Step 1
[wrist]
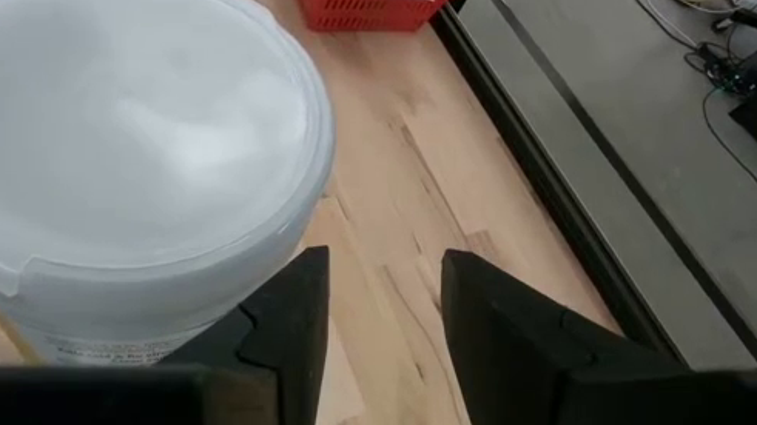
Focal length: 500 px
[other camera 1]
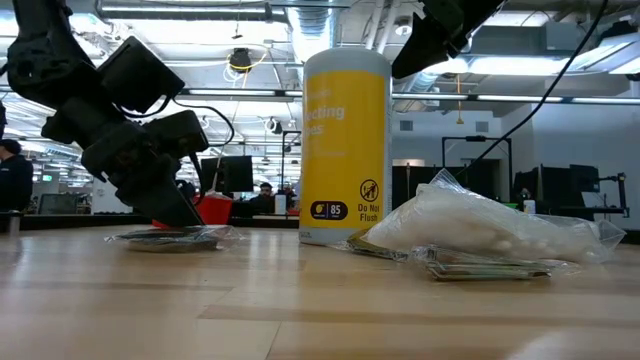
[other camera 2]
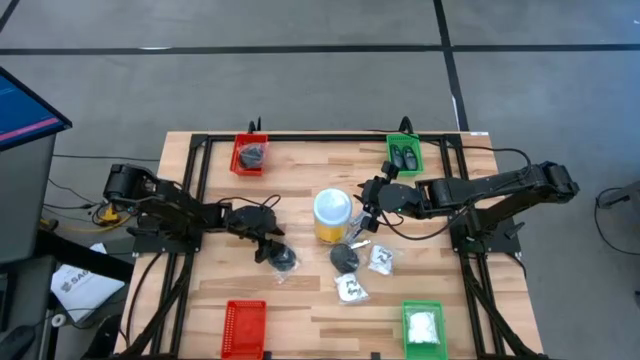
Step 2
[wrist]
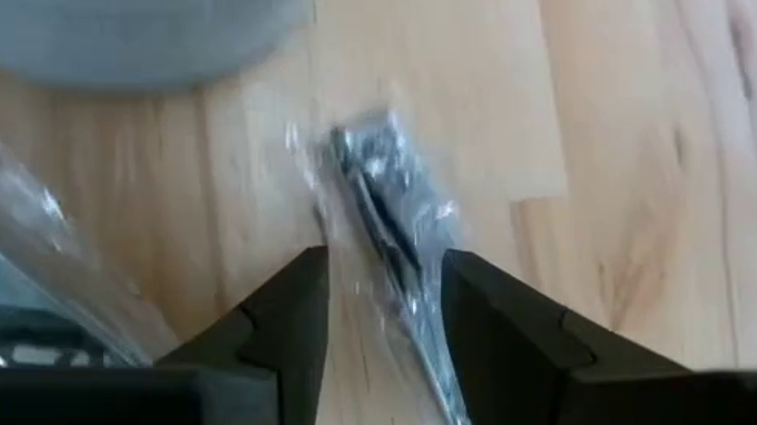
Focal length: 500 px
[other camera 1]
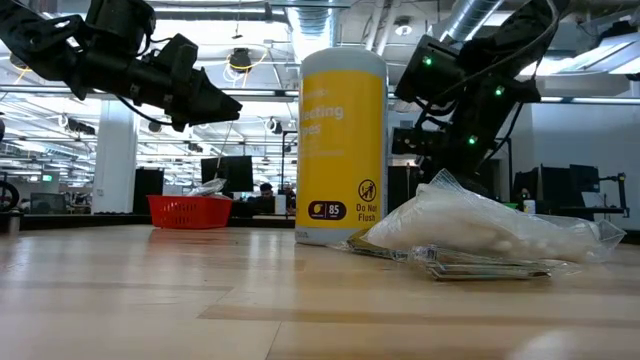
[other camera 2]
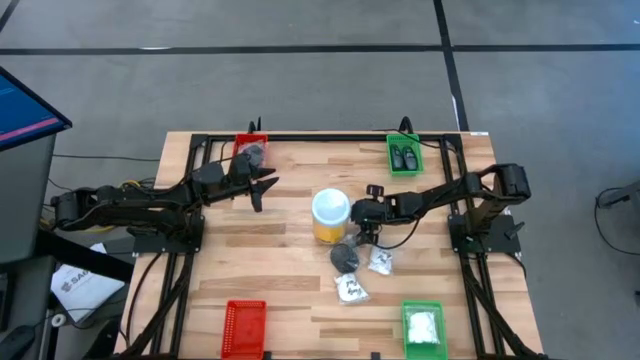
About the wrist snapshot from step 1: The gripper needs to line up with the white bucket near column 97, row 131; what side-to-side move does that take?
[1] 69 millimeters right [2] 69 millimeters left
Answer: 2
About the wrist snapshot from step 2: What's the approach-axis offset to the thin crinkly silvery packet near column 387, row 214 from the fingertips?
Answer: 16 millimeters
